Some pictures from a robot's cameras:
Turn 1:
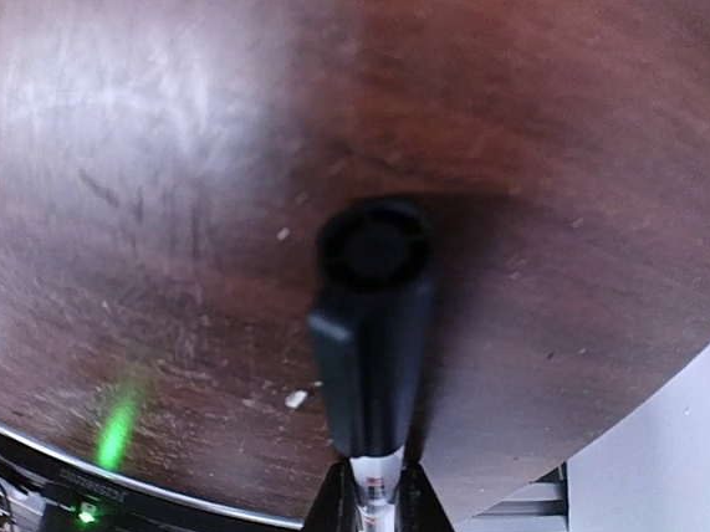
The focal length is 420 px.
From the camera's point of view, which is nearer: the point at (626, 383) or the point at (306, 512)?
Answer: The point at (626, 383).
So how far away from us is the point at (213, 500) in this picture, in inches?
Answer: 5.4 inches.
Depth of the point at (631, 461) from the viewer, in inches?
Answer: It's 5.1 inches away.
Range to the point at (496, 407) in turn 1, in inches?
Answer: Depth: 2.8 inches.
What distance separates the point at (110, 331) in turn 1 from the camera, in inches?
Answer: Looks like 2.6 inches.
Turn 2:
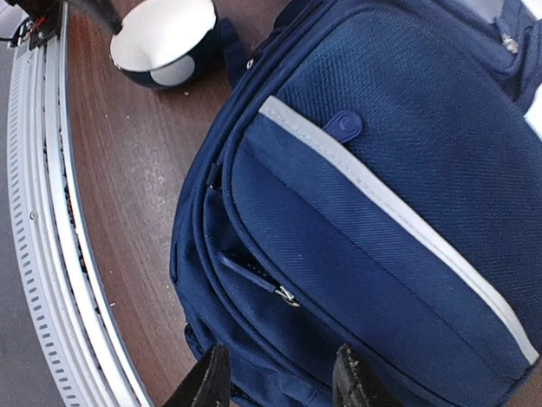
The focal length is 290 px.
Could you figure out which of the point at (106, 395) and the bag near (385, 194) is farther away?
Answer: My answer is the point at (106, 395).
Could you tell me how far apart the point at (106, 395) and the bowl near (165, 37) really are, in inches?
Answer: That's roughly 15.7 inches.
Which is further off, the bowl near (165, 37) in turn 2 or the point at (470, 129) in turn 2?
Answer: The bowl near (165, 37) in turn 2 is further.
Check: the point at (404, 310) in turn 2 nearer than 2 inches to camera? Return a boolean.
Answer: false
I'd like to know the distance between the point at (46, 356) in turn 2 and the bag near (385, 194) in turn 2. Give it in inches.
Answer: About 15.4 inches, straight-line.
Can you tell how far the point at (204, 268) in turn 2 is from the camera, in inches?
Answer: Its depth is about 5.6 inches.
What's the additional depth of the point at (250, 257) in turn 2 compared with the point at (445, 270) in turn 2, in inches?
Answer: Around 1.0 inches deeper.
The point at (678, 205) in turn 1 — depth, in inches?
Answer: About 1.6 inches from the camera.
